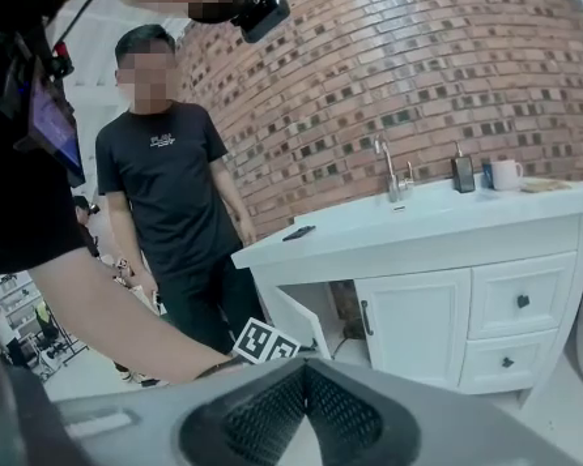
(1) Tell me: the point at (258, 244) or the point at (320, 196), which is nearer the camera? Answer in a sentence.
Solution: The point at (258, 244) is the nearer one.
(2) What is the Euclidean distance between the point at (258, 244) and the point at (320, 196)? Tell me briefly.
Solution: About 0.42 meters, straight-line.
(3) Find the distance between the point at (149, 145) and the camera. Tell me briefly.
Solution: 0.60 meters or so.
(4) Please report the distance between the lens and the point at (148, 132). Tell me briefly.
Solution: Somewhere near 0.60 meters.
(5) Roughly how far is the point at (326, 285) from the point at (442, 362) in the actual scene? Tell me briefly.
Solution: About 0.69 meters.
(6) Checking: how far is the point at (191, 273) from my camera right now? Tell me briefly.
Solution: Approximately 0.76 meters.
